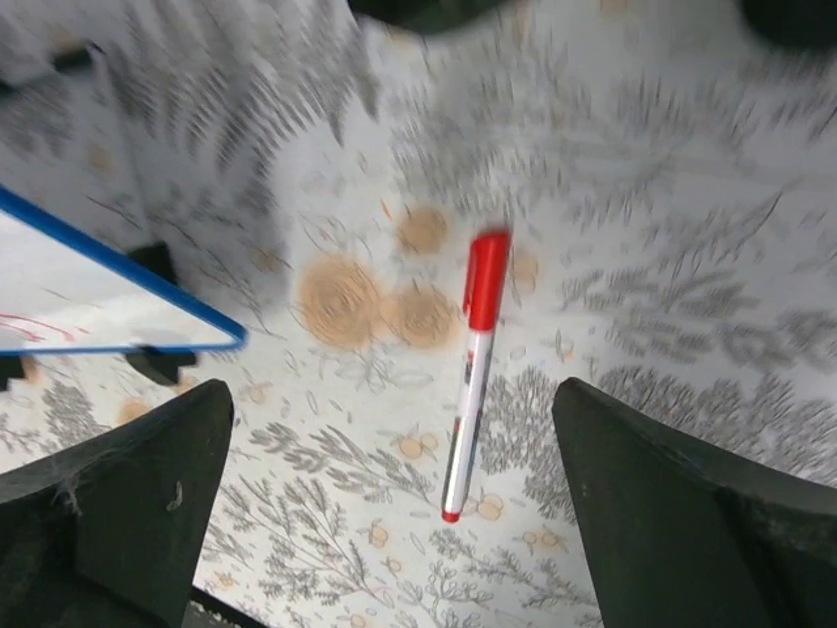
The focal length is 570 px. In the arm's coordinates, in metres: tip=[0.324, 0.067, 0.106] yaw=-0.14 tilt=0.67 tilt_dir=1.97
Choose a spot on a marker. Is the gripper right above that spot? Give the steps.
Marker: pixel (488, 262)
Spot straight below the gripper: (482, 298)
Offset right in the picture ≈ 0.003 m
Offset up in the picture ≈ 0.016 m
Picture right, in the arm's axes = (cos(yaw), sin(yaw)) = (cos(-0.14), sin(-0.14)) = (0.990, -0.140)
Picture up, in the arm's axes = (-sin(yaw), cos(yaw)) = (0.140, 0.990)
Move = offset right × picture right + offset up × picture up = 0.003 × (0.990, -0.140) + 0.016 × (0.140, 0.990) = (0.005, 0.015) m
Target = tip + move = (0.324, 0.067) + (0.005, 0.015) = (0.329, 0.082) m
Distance to move = √(0.005² + 0.015²) = 0.016 m
Lined up (within 0.02 m)? 0.016 < 0.02, so yes
